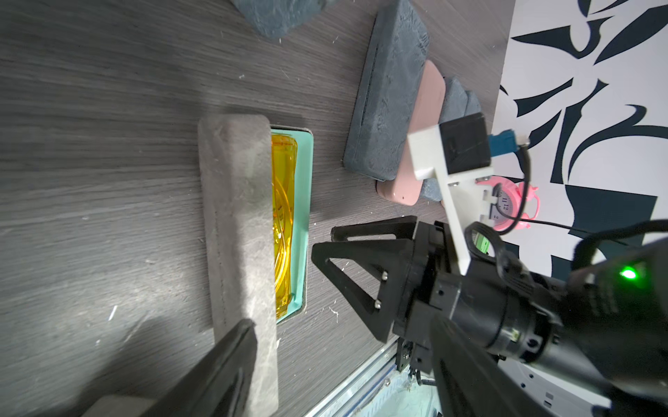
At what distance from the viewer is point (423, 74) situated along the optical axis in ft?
0.897

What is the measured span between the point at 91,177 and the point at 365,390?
424 mm

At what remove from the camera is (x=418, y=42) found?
250 millimetres

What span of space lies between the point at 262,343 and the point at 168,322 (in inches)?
3.53

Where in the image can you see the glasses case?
(238,216)

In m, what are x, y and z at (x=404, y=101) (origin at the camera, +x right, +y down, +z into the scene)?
(0.069, -0.100, 0.252)

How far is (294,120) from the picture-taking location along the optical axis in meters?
0.200

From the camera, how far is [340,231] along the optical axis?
21.2 centimetres

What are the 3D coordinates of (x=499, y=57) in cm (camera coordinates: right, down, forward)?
(36.2, -30.7, 53.1)

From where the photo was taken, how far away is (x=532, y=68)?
1.847ft

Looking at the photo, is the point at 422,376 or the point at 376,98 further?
the point at 422,376

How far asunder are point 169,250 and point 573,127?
0.770 m

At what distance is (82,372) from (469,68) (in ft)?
1.916

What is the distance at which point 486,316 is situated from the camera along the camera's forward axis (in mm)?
141

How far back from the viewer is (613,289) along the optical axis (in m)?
0.100

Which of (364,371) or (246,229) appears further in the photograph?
(364,371)

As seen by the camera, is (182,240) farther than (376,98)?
No

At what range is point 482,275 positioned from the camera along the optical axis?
147 mm
